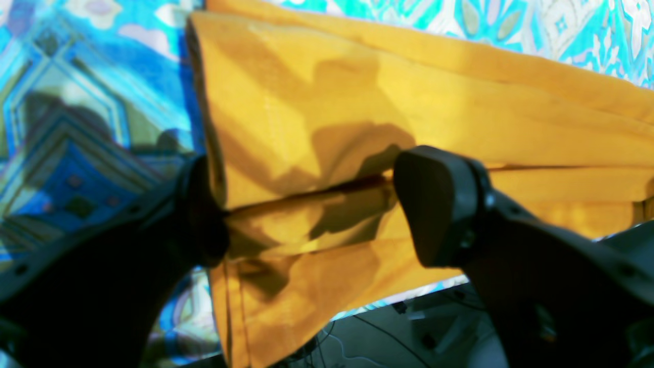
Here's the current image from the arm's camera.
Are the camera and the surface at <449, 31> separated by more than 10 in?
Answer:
No.
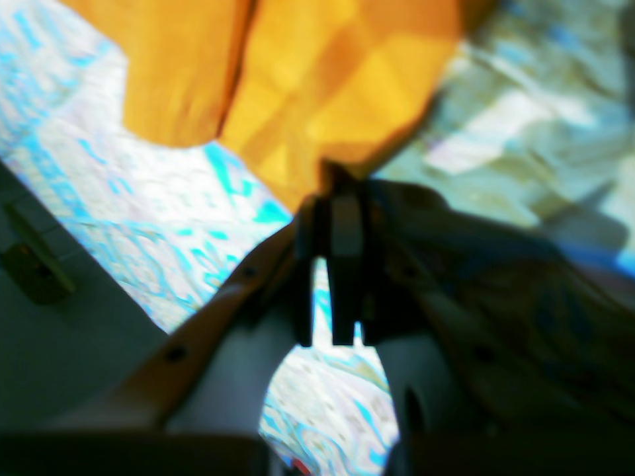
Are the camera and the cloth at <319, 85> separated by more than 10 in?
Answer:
No.
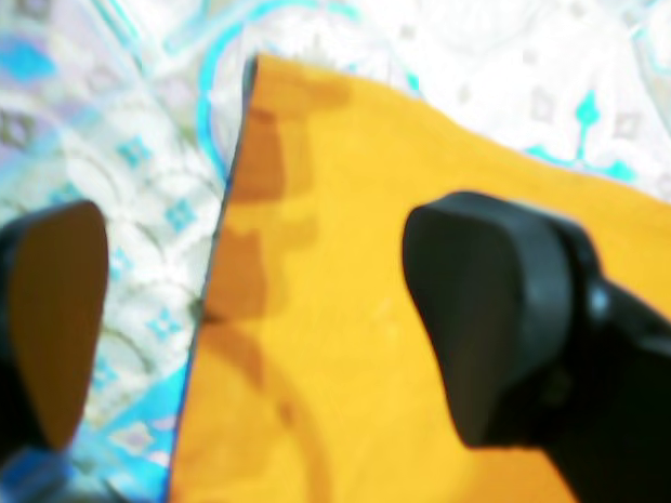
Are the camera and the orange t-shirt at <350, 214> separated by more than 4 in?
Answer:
Yes.
